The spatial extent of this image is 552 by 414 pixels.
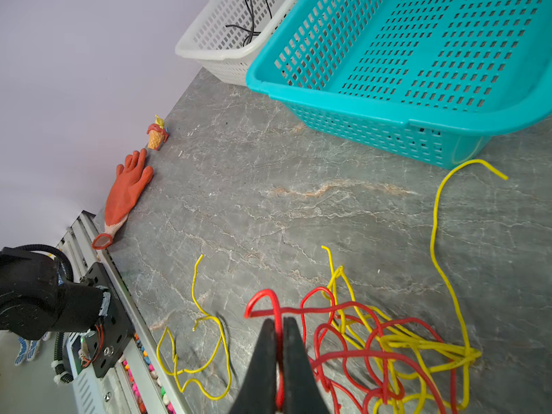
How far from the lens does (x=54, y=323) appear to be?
0.311 m

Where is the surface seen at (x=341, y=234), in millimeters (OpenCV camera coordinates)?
(71, 27, 250)

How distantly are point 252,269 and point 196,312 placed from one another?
0.303ft

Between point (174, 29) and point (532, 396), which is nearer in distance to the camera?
point (532, 396)

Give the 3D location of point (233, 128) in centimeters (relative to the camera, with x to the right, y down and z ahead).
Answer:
(-7.9, -13.9, 43.0)

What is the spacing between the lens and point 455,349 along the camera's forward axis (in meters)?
0.171

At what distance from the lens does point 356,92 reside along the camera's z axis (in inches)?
12.37

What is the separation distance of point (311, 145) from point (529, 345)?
262mm

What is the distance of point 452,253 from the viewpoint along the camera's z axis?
19.7 cm

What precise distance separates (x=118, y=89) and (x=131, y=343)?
1.730 ft

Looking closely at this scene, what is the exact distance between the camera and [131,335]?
13.44 inches

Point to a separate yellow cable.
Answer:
[222, 345]

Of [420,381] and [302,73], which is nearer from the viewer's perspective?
[420,381]

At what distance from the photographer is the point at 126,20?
52.5 cm

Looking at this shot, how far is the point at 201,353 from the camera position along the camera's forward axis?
0.276 metres

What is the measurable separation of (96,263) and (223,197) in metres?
0.294

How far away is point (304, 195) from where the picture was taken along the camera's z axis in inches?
11.53

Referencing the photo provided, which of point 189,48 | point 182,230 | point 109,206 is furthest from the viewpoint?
point 109,206
